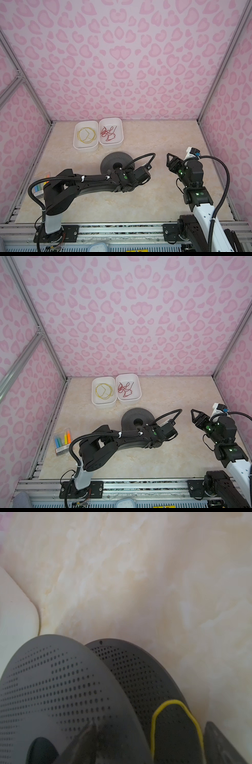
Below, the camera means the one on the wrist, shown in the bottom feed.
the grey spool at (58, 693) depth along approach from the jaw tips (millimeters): 28
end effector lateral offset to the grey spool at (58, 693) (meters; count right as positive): -0.06
